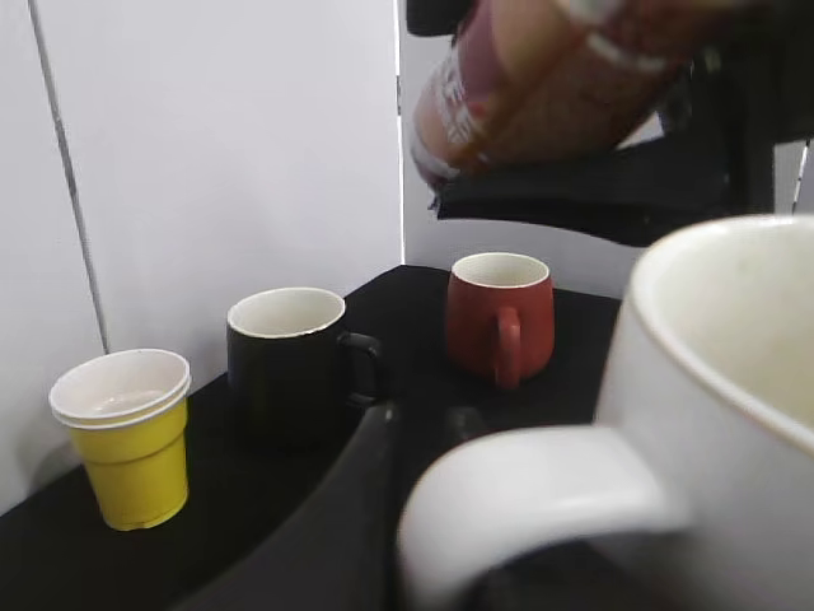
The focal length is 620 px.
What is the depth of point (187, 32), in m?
0.439
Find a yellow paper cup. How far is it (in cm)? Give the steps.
Pixel: (122, 434)
Edges: (120, 351), (120, 530)
Size in the image = 530 - 351 = 179 px
Actual size: about 10.1 cm
Depth = focal length * actual size / size in the image = 620 * 10.1 / 179 = 35.0 cm
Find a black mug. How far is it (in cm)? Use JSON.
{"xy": [294, 358], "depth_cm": 39.7}
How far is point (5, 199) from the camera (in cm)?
34.7
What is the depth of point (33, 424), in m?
0.378
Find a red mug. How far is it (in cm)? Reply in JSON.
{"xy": [499, 315], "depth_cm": 46.1}
